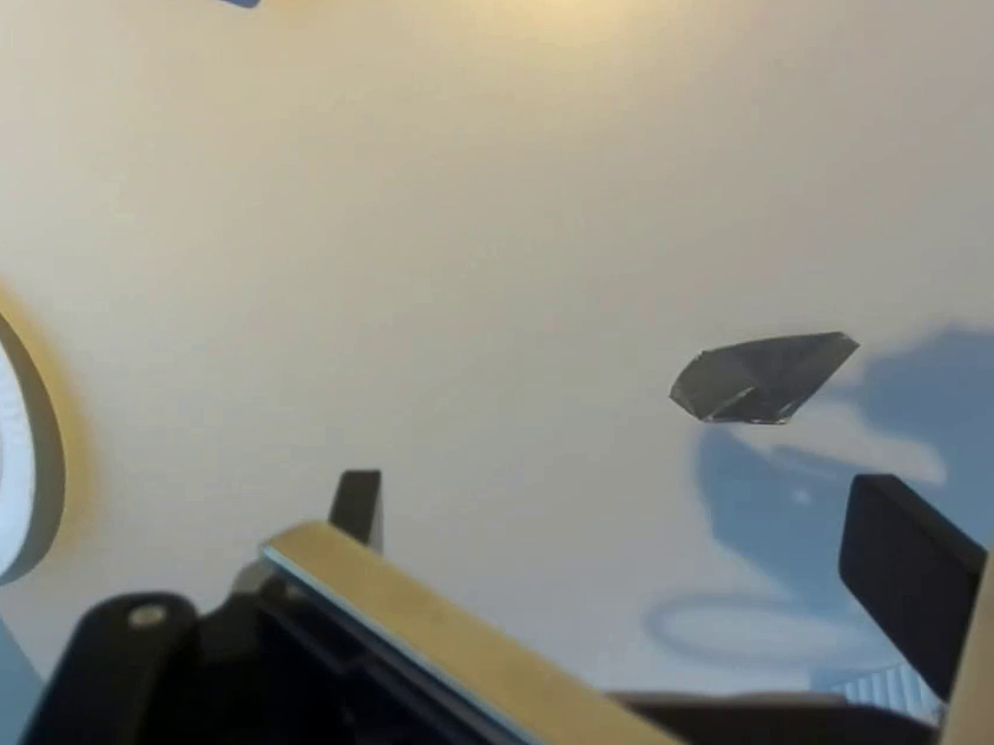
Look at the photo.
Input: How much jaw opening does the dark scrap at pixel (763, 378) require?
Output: Around 3.7 cm
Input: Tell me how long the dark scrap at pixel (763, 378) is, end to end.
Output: Around 6.5 cm
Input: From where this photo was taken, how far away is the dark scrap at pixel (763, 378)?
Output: Around 35.4 cm
